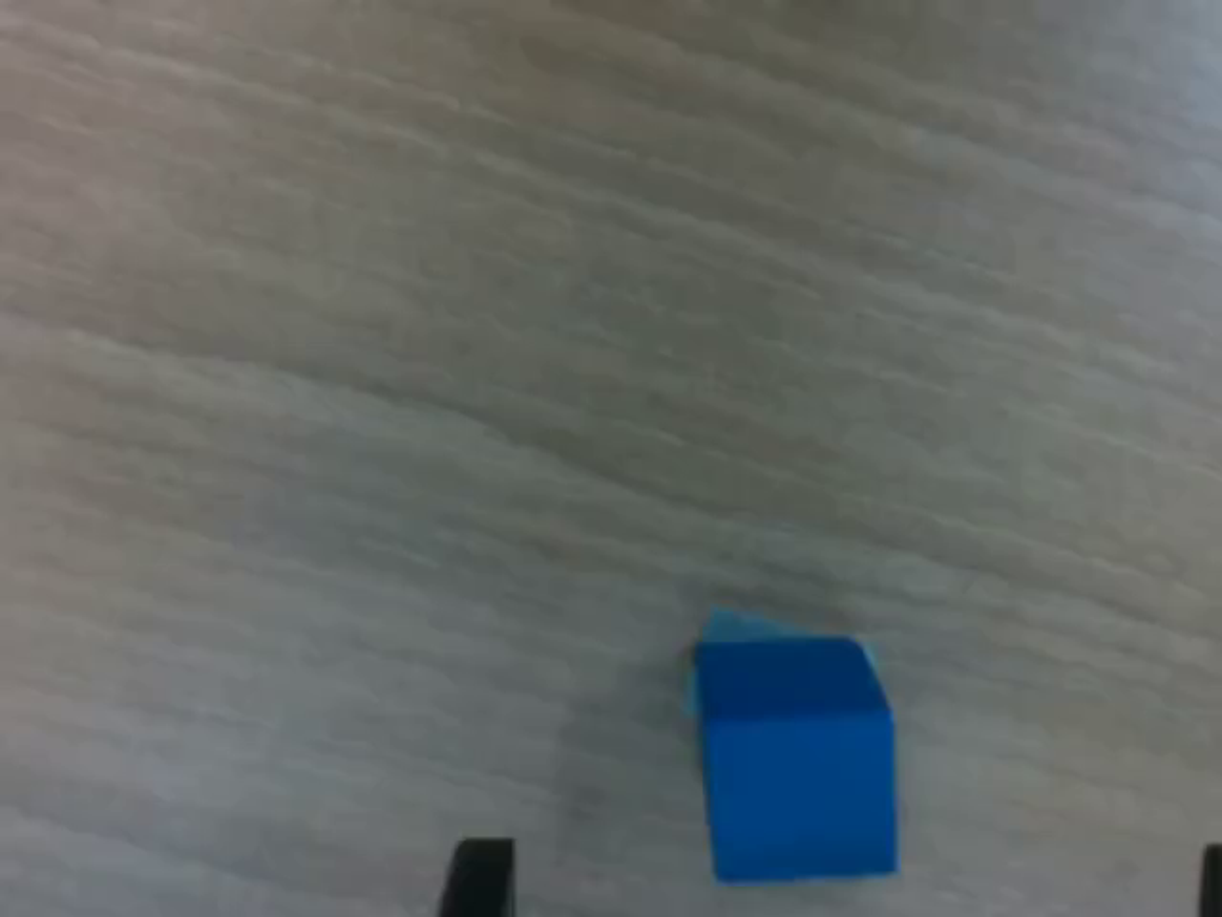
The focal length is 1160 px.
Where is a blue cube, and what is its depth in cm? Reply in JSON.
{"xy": [795, 715], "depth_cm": 15.9}
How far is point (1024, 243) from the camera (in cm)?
16.8
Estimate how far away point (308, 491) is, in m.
0.178
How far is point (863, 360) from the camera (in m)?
0.172
